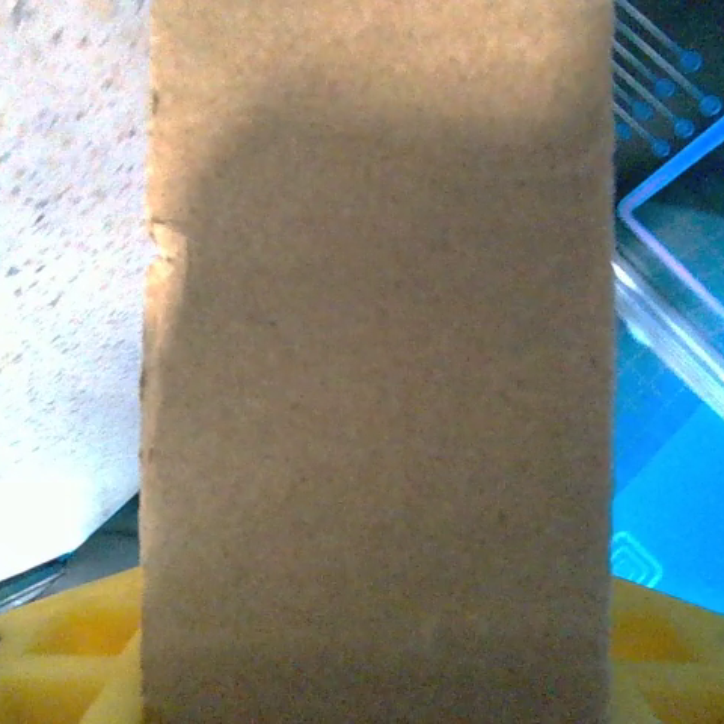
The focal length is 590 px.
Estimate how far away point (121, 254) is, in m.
0.214
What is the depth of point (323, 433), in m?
0.051
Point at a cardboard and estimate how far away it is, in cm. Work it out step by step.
Pixel: (377, 377)
Opposite edges: (144, 362), (611, 362)
Size in pixels = 611 - 144 = 467 px
Actual size ≈ 4.1 cm
Depth = focal length · actual size / size in pixels = 590 · 4.1 / 467 = 5.2 cm
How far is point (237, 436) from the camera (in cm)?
5.1
